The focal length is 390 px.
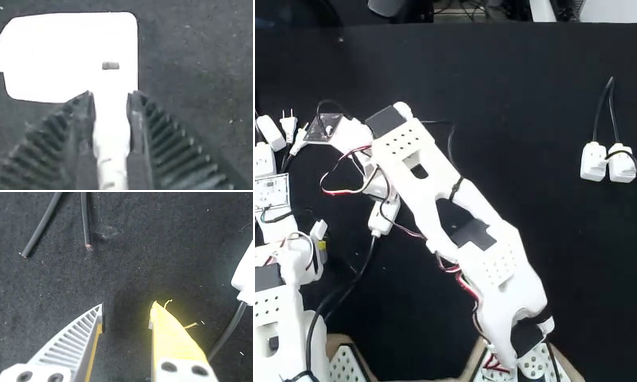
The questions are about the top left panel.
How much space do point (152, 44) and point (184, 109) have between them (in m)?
0.033

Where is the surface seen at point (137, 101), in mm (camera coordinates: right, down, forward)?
(4, 2, 125)

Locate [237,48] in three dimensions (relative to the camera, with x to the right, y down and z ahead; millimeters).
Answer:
(42, -18, 147)

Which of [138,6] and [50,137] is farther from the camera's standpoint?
[138,6]

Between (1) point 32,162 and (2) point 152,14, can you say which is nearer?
(1) point 32,162

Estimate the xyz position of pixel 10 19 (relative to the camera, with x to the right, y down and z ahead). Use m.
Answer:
(-0.043, -0.028, 0.143)

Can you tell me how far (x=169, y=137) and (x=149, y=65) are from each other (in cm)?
4.9

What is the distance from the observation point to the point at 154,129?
11.2 centimetres

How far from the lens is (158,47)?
0.147 m

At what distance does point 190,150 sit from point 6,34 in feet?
0.263

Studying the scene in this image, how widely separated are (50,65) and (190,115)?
0.062m

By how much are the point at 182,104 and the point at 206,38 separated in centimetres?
3.1

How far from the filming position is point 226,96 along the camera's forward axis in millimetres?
159

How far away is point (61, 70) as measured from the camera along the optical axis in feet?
0.459

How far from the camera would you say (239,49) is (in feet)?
0.482

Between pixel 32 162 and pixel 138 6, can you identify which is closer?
pixel 32 162

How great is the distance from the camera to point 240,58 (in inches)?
5.86

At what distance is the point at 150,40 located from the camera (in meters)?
0.146

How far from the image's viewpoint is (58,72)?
14.1 cm

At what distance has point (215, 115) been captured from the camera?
164 millimetres
